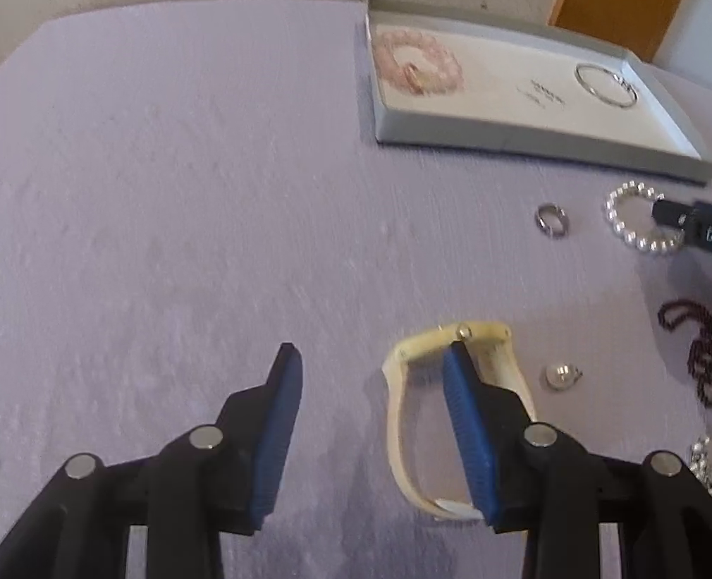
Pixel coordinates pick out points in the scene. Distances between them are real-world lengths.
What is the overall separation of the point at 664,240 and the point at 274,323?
0.814 feet

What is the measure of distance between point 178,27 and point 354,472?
0.39m

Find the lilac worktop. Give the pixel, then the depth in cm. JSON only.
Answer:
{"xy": [92, 213], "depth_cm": 20.7}

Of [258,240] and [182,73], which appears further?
[182,73]

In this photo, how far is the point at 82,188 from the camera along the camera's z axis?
21.5 centimetres

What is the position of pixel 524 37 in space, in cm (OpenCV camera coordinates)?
(16.6, -24.8, 35.4)

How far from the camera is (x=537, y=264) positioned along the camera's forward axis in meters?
0.22

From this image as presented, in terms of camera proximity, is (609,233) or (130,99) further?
(130,99)

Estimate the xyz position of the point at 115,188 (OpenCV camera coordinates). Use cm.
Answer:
(-13.9, -5.5, 21.7)

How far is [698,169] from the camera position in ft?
0.86

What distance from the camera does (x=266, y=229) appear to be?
0.696 feet

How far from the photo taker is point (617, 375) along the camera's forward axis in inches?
7.29

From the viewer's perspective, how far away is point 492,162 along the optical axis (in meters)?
0.26

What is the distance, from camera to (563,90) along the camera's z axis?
32.2cm

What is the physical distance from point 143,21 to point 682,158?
502 mm

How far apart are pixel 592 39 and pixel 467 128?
0.27 m

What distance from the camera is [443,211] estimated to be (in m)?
0.23

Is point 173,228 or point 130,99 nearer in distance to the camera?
point 173,228
